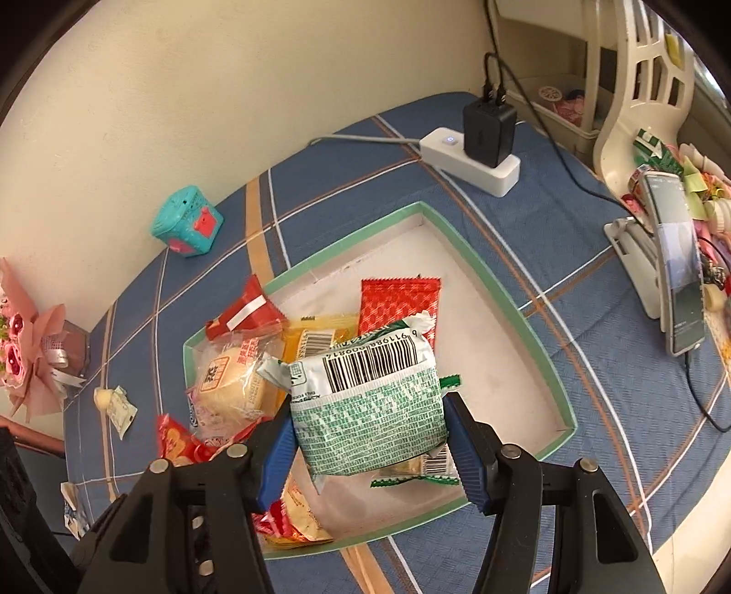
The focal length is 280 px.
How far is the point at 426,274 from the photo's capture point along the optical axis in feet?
0.80

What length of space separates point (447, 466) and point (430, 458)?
14mm

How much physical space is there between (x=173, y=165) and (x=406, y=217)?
1.247 ft

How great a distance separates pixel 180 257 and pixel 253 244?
0.585 feet

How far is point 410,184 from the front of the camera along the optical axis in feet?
0.95

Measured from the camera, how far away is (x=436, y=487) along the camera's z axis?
176 millimetres

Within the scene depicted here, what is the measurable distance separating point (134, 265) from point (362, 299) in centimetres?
51.1

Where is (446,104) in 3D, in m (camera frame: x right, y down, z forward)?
(0.126, -0.359, 0.351)

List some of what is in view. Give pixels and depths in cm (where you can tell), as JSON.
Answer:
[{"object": "white chair", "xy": [640, 92]}, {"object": "tray", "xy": [494, 285], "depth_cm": 19.6}]

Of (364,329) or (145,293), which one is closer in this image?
(364,329)

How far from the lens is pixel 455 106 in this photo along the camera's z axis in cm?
34.4

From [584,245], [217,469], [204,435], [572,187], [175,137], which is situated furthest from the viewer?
[175,137]

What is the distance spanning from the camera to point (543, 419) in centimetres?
17.1

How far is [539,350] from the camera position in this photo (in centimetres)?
16.8

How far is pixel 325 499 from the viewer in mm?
193

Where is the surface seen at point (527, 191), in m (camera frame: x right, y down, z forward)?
(0.172, -0.143, 0.249)

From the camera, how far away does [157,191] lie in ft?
1.08

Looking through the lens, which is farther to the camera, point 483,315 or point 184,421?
point 184,421
